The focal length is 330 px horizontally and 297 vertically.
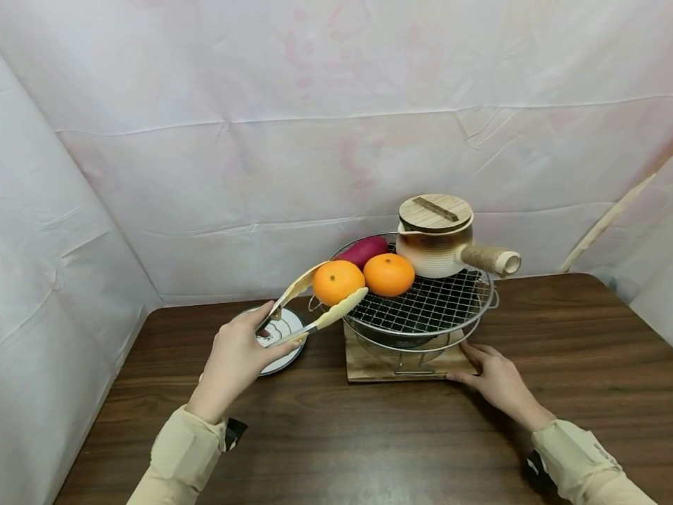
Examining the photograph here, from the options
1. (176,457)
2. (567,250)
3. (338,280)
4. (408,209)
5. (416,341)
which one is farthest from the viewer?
(567,250)

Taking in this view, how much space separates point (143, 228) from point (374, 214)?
1.371ft

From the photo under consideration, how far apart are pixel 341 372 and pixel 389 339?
113 mm

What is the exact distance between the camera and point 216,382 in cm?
34.4

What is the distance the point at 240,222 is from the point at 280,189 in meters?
0.104

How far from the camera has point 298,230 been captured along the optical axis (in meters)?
0.604

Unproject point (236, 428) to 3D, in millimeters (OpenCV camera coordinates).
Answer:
(-119, 233, 381)

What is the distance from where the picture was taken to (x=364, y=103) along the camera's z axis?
447 mm

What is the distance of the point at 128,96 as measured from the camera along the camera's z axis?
0.411 meters

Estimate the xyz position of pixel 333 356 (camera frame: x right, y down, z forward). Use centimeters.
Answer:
(-0.6, 22.0, 62.4)

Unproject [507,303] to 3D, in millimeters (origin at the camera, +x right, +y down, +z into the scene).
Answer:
(347, 116, 699)

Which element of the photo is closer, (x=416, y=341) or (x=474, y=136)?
(x=474, y=136)

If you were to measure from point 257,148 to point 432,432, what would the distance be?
0.540m

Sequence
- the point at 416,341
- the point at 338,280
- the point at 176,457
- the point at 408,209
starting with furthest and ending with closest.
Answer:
the point at 416,341
the point at 408,209
the point at 338,280
the point at 176,457

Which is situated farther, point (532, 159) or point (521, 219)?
point (521, 219)

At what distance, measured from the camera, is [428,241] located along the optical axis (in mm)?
488

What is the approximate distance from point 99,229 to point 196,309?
1.102 ft

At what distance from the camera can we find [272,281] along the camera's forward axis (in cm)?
70.2

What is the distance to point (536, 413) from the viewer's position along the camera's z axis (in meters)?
0.441

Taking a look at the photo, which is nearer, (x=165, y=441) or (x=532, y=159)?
(x=165, y=441)

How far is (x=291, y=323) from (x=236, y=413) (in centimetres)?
20.2

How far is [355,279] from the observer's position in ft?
1.508

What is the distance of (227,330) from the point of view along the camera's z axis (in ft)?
1.246
